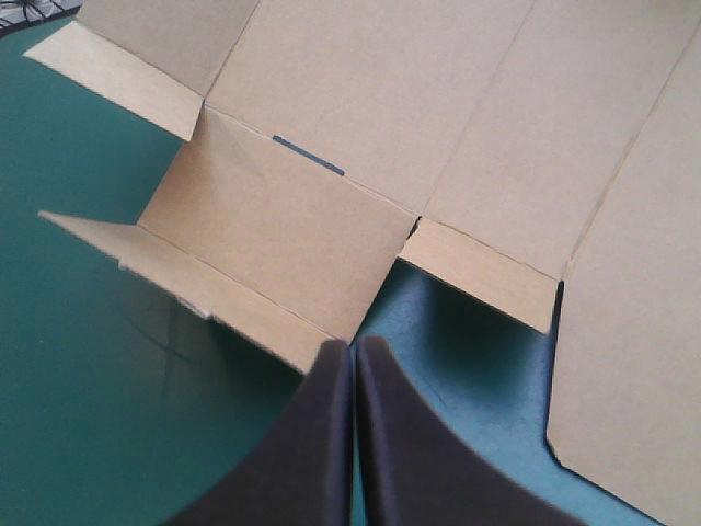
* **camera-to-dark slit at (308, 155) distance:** 38.7 centimetres.
